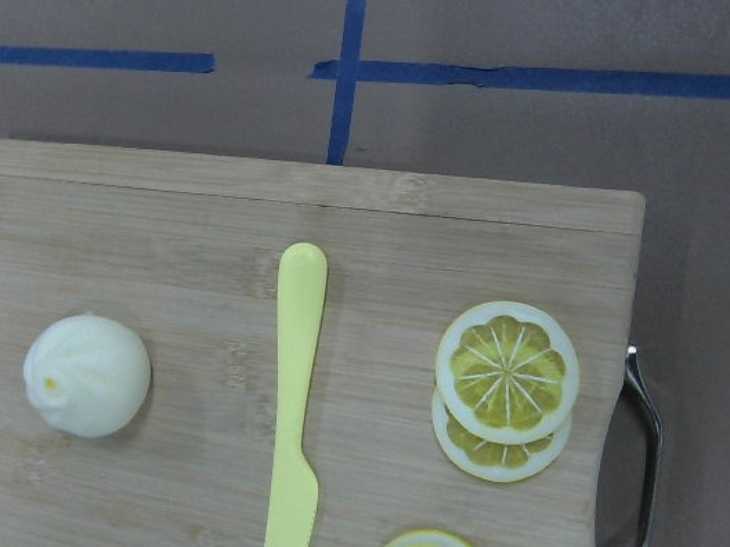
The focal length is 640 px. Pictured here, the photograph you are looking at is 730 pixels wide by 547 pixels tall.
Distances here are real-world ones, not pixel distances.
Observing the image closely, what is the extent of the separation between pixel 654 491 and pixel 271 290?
190 mm

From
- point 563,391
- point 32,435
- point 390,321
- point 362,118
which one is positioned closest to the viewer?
point 563,391

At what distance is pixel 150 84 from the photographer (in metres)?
0.34

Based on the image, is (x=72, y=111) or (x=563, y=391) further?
(x=72, y=111)

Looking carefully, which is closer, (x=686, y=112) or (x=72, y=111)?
(x=686, y=112)

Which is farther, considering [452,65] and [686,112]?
[452,65]

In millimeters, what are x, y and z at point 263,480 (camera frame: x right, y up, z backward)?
(-47, -96, -299)

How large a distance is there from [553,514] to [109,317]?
23.0cm

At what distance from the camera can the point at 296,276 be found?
0.959 feet

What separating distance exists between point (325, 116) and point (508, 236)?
0.360 feet

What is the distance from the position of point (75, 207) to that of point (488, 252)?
21.1 centimetres

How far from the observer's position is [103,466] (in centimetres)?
32.4

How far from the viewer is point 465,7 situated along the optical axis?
297mm

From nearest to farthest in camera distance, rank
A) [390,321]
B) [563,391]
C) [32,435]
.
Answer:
[563,391]
[390,321]
[32,435]

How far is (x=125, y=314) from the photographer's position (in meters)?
0.32

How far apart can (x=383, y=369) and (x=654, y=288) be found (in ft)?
0.40

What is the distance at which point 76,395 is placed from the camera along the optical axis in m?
0.29

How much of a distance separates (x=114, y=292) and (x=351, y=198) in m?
0.13

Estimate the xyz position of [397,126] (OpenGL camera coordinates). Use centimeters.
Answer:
(1.6, 7.0, -30.4)

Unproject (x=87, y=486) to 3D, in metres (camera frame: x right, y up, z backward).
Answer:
(-0.139, -0.107, -0.326)

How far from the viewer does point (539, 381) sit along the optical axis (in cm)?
25.8

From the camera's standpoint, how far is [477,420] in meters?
0.27

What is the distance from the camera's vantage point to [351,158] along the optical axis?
0.31 meters
